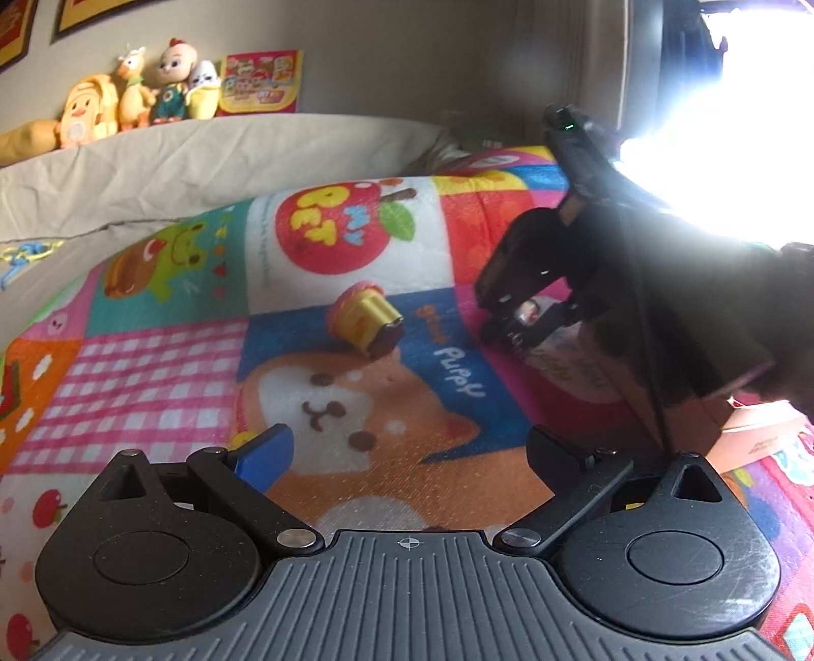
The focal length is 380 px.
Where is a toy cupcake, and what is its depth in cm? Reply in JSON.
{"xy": [368, 321], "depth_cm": 27.5}
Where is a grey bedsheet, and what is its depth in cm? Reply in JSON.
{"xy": [204, 163], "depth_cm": 80.0}
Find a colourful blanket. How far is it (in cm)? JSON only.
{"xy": [153, 366], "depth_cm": 26.5}
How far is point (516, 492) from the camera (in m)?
0.195
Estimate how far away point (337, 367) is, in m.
0.280
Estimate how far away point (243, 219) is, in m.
0.359
